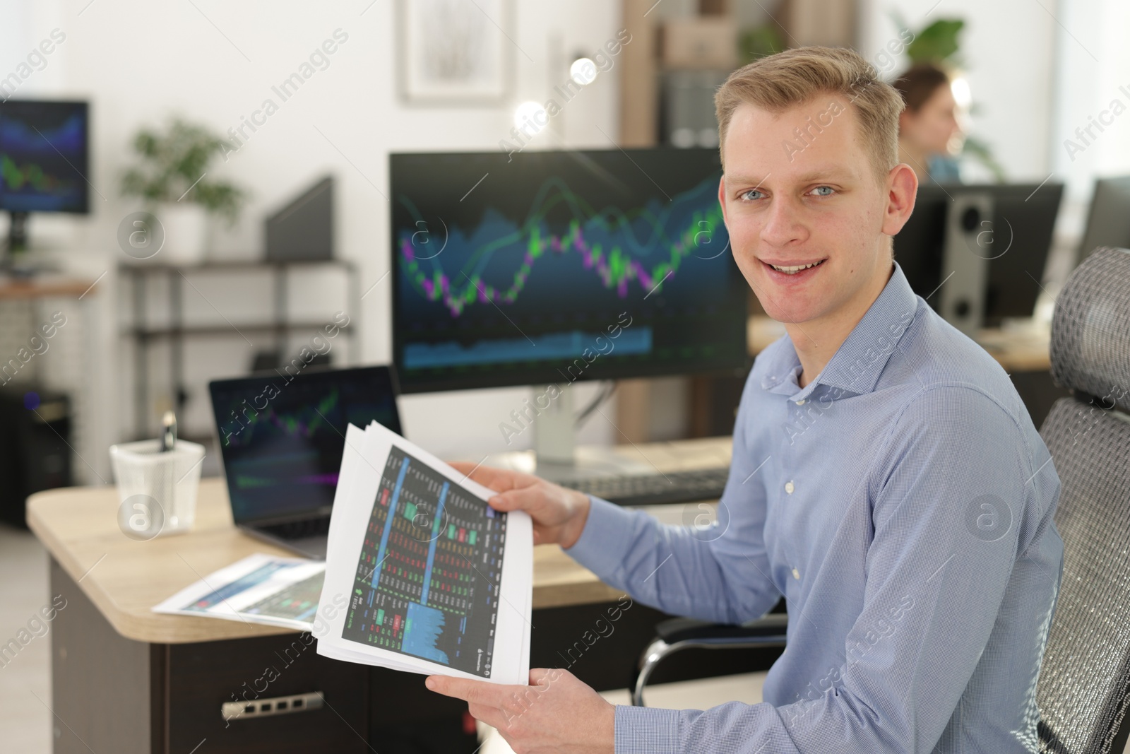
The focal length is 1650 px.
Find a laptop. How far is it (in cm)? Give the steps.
Position in the image: (294, 446)
Edges: (246, 531), (339, 369)
Size in the image = sqrt((339 - 246)^2 + (531 - 369)^2) = 187 px
Real size ≈ 24.1 cm
Distance from the camera = focal length * real size / size in the image = 1650 * 24.1 / 187 = 212.6 cm
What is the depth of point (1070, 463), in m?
1.854
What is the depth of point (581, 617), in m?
2.118
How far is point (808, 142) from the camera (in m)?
1.750
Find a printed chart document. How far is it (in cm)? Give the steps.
Position in the image: (424, 567)
Edges: (347, 431), (494, 682)
Size in the image = sqrt((494 - 347)^2 + (682 - 431)^2) = 291 px
Real size ≈ 31.9 cm
Distance from the camera = focal length * real size / size in the image = 1650 * 31.9 / 291 = 180.9 cm
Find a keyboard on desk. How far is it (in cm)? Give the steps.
Position in the image: (655, 486)
Edges: (562, 485), (724, 484)
Size in the image = sqrt((724 - 562)^2 + (485 - 484)^2) = 162 px
Real size ≈ 22.9 cm
Distance from the camera = focal length * real size / size in the image = 1650 * 22.9 / 162 = 233.2 cm
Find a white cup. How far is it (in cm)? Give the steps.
Position in the image: (156, 486)
Edges: (148, 538), (159, 441)
Size in the image = sqrt((159 - 148)^2 + (538 - 441)^2) = 98 px
Real size ≈ 12.5 cm
Distance from the camera = focal length * real size / size in the image = 1650 * 12.5 / 98 = 210.5 cm
